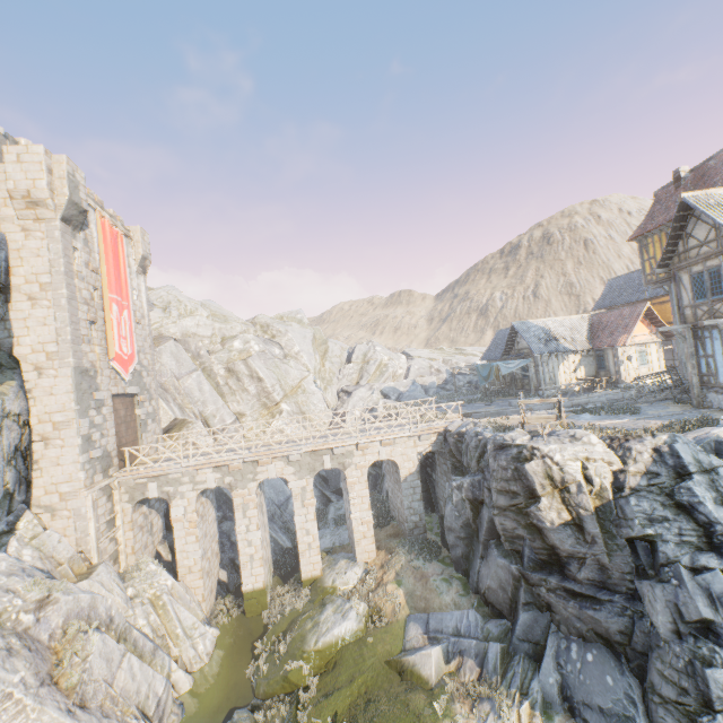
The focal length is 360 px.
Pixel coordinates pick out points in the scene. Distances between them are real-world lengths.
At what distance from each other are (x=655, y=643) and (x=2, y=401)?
22148 mm

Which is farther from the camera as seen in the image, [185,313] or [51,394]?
[185,313]

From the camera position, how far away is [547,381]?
2956 centimetres

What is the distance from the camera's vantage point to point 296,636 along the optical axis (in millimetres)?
15117

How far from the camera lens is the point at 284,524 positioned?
27250 millimetres

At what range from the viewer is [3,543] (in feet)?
42.2

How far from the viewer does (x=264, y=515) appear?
21.6m

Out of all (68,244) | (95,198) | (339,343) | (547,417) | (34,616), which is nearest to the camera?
(34,616)

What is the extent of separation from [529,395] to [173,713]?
28.0 m

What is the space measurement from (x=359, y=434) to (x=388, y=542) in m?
6.70

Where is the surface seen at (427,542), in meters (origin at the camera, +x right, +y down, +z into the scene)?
(3.66, 10.04, 20.02)

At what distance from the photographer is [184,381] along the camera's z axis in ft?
96.7

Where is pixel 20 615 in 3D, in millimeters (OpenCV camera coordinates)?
(-9922, 7388, 10531)

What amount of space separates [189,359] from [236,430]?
7.34 meters

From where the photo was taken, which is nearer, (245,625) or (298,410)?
(245,625)

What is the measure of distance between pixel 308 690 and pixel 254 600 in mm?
6867

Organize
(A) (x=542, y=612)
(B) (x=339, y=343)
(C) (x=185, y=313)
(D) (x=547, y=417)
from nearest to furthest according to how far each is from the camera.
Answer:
(A) (x=542, y=612) → (D) (x=547, y=417) → (C) (x=185, y=313) → (B) (x=339, y=343)

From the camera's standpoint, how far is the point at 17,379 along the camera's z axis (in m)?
14.6

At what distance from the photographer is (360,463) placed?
19922mm

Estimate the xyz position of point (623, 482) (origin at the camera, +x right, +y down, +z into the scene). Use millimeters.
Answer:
(8257, 3834, 11414)

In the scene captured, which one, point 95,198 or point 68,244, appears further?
point 95,198

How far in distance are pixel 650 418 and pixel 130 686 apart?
74.7 ft

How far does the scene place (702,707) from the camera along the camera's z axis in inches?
350
